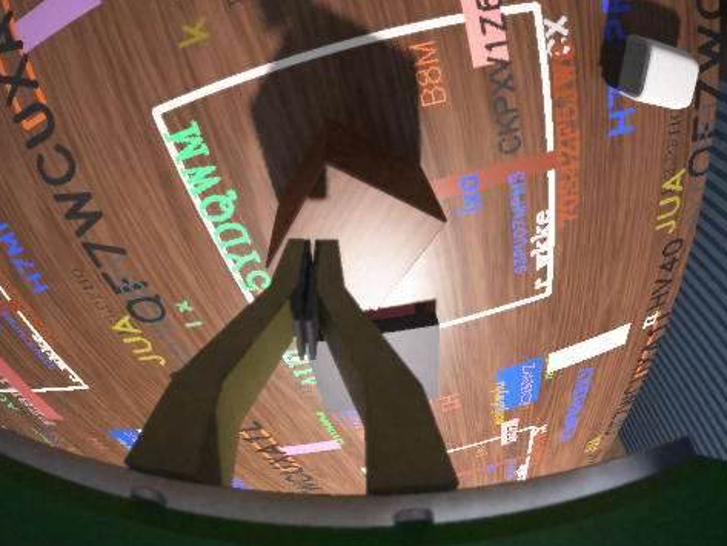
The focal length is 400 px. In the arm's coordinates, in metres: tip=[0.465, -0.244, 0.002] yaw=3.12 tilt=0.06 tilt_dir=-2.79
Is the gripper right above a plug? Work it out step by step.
Plug: at (650, 71)
Going straight down, the gripper lands at: (315, 228)
Error right in the picture ≈ 0.119 m
Error up in the picture ≈ 0.049 m
Picture right, in the arm's axes = (cos(yaw), sin(yaw)) = (cos(3.12), sin(3.12)) = (-1.000, 0.022)
Picture up, in the arm's axes = (-sin(yaw), cos(yaw)) = (-0.022, -1.000)
Move = error right × picture right + error up × picture up = 0.119 × (-1.000, 0.022) + 0.049 × (-0.022, -1.000) = (-0.120, -0.046) m
New position = tip + move = (0.465, -0.244) + (-0.120, -0.046) = (0.345, -0.290) m
Length of the move = √((-0.120)² + (-0.046)²) = 0.129 m
Lined up (within 0.02 m)? 0.129 ≥ 0.02, so no
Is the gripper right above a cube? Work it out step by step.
Cube: at (358, 209)
Going straight down, the gripper lands at: (315, 228)
Error right in the picture ≈ 0.012 m
Error up in the picture ≈ 0.005 m
Picture right, in the arm's axes = (cos(yaw), sin(yaw)) = (cos(3.12), sin(3.12)) = (-1.000, 0.022)
Picture up, in the arm's axes = (-sin(yaw), cos(yaw)) = (-0.022, -1.000)
Move = error right × picture right + error up × picture up = 0.012 × (-1.000, 0.022) + 0.005 × (-0.022, -1.000) = (-0.012, -0.005) m
New position = tip + move = (0.465, -0.244) + (-0.012, -0.005) = (0.453, -0.249) m
Length of the move = √((-0.012)² + (-0.005)²) = 0.013 m
Lined up (within 0.02 m)? 0.013 < 0.02, so yes
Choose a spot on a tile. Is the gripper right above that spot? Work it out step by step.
Tile: at (408, 342)
Going straight down, the gripper lands at: (315, 228)
Error right in the picture ≈ 0.038 m
Error up in the picture ≈ -0.085 m
Picture right, in the arm's axes = (cos(yaw), sin(yaw)) = (cos(3.12), sin(3.12)) = (-1.000, 0.022)
Picture up, in the arm's axes = (-sin(yaw), cos(yaw)) = (-0.022, -1.000)
Move = error right × picture right + error up × picture up = 0.038 × (-1.000, 0.022) + (-0.085) × (-0.022, -1.000) = (-0.036, 0.086) m
New position = tip + move = (0.465, -0.244) + (-0.036, 0.086) = (0.429, -0.158) m
Length of the move = √((-0.036)² + 0.086²) = 0.093 m
Lined up (within 0.02 m)? 0.093 ≥ 0.02, so no
